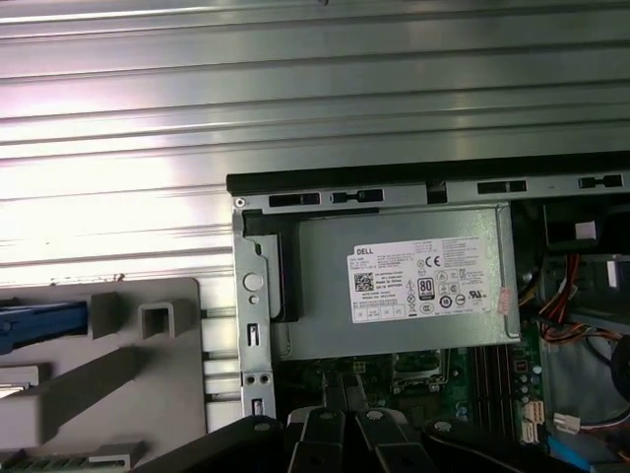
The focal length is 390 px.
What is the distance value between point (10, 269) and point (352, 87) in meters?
0.38

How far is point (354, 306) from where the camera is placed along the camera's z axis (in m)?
0.21

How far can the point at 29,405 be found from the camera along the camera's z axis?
22.3 cm

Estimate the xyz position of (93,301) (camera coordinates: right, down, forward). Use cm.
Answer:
(-18.9, 5.1, 32.9)

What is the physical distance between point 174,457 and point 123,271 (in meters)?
0.33

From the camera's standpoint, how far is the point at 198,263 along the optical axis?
374mm

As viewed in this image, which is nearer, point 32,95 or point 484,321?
point 484,321

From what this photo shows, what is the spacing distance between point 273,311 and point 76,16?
15.12 inches

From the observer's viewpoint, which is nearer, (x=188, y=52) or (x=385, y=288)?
(x=385, y=288)

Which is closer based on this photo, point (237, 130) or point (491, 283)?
point (491, 283)

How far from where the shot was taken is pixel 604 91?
0.39 meters

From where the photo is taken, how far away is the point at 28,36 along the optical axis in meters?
0.38

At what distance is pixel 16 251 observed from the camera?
0.37 metres

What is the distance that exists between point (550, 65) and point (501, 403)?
332 mm

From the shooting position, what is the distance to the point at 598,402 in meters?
0.37

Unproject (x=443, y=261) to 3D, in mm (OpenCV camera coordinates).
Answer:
(71, 11, 216)

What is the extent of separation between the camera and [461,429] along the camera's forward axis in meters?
0.10

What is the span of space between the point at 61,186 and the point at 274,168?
0.683 ft

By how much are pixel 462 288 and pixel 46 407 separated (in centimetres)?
25.4

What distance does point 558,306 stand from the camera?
12.44 inches

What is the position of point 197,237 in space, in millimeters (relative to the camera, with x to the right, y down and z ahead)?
(-113, -4, 375)
